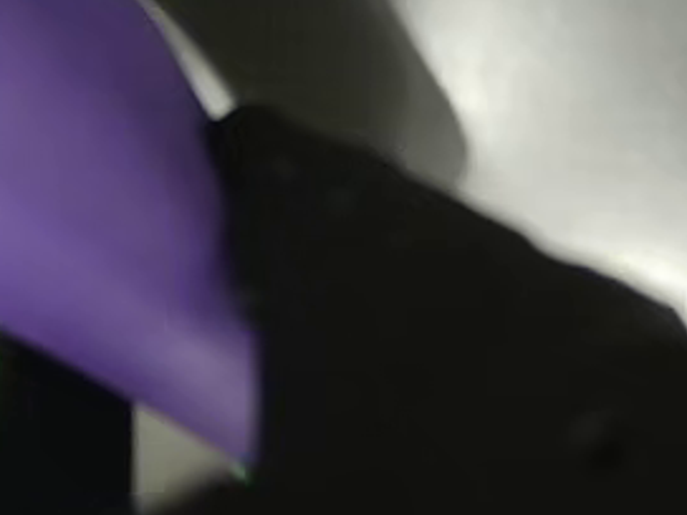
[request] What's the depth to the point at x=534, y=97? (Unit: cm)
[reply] Roughly 15.5 centimeters
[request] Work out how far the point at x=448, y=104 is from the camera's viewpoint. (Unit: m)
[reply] Roughly 0.157 meters
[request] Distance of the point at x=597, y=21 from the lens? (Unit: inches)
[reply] Roughly 5.8 inches
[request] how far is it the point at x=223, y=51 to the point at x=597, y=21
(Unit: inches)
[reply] Roughly 2.1 inches
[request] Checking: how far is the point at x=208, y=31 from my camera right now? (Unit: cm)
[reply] Roughly 15.2 centimeters
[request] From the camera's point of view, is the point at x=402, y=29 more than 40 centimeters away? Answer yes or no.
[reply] No
